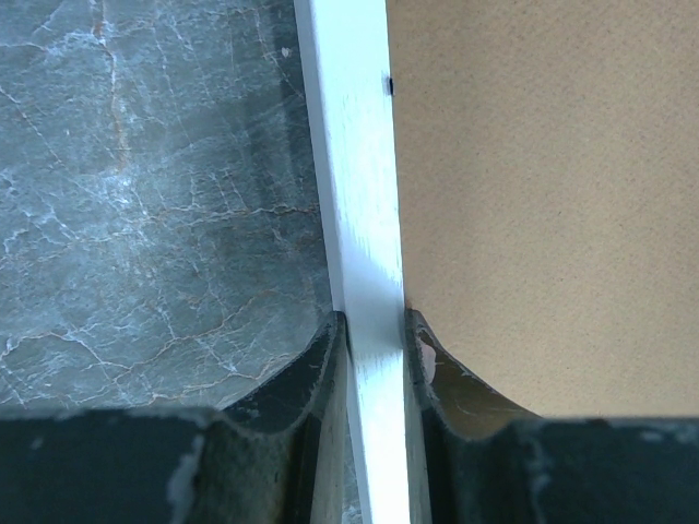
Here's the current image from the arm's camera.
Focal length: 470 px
L/R of the thin brown backing board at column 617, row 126 w.r.t. gripper: Right
the thin brown backing board axial distance ahead of gripper: 2.1 inches
